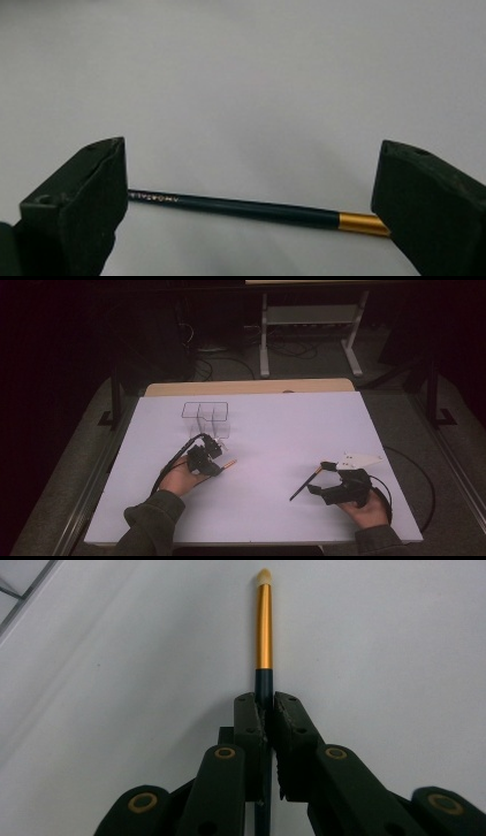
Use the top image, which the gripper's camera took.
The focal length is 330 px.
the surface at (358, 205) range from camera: 6.3 inches
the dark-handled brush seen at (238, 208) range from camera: 6.1 inches
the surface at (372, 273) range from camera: 5.5 inches
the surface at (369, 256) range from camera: 5.7 inches
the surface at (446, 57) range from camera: 8.7 inches
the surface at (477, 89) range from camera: 8.0 inches
